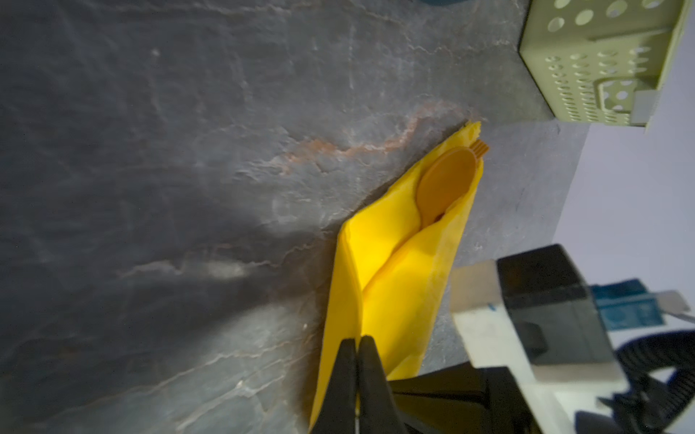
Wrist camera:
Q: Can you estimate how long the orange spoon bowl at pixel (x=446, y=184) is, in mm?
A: About 46 mm
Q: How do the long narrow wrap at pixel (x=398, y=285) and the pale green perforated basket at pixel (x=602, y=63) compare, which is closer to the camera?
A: The long narrow wrap
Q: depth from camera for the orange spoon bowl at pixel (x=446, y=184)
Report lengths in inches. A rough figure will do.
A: About 6 in
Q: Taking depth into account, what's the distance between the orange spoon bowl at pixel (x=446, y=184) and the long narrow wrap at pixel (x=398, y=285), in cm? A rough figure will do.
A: About 6 cm
